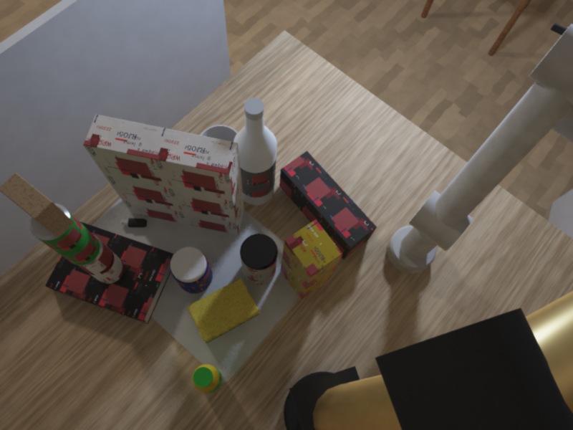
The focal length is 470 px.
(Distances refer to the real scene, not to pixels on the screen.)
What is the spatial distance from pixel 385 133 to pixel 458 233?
14.83 inches

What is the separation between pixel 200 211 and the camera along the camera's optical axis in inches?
34.21

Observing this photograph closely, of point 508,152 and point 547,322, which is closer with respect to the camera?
point 547,322

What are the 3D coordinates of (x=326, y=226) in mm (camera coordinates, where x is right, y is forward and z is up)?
(77, 908, -23)

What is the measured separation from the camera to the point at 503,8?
94.59 inches

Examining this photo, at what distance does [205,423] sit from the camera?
0.823 m

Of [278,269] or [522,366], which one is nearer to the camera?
[522,366]

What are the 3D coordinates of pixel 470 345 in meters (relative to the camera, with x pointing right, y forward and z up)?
(0.109, 0.277, -0.077)

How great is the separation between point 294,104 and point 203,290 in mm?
470

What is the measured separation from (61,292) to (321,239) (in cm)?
50.3

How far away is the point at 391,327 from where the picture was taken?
0.900 meters

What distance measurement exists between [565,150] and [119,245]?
201.9 cm

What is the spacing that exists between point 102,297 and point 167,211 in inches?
7.72

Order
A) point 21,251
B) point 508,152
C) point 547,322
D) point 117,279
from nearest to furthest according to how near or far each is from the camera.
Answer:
point 547,322, point 508,152, point 117,279, point 21,251

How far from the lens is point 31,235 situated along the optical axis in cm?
127.2

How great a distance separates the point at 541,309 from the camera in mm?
369

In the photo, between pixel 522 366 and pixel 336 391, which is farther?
pixel 336 391

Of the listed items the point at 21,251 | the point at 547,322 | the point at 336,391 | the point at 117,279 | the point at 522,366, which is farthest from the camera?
the point at 21,251

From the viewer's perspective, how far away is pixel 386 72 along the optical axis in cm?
222.1

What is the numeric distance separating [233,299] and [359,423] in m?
0.465

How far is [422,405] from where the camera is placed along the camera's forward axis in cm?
28.5

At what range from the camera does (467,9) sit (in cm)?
238.9

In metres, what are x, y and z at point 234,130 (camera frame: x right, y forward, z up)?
(-0.105, 0.949, 0.170)
